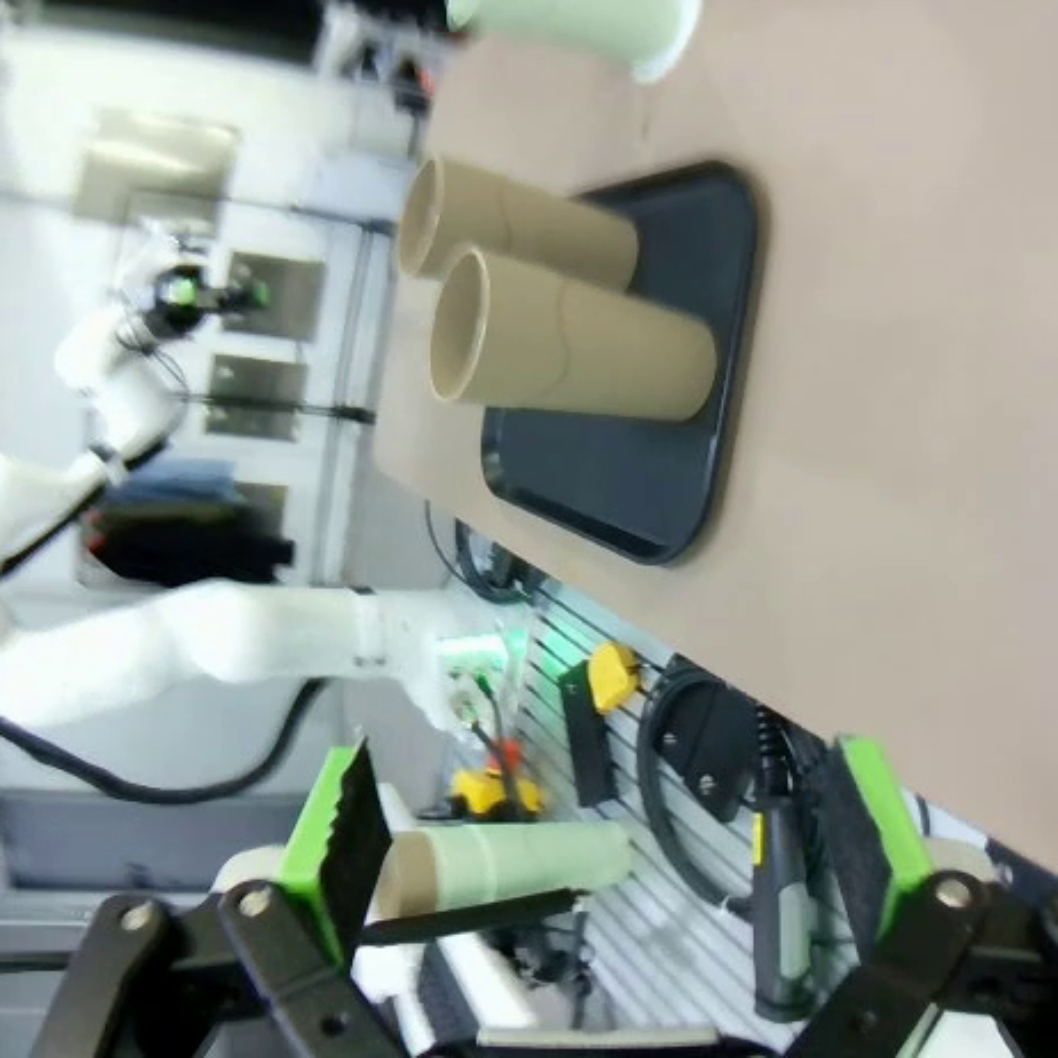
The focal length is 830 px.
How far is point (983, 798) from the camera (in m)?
0.317
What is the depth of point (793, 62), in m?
0.439
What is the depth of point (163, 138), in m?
3.408
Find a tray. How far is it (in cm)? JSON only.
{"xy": [630, 484], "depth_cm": 56.7}
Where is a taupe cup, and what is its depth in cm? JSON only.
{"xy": [461, 204], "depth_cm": 49.2}
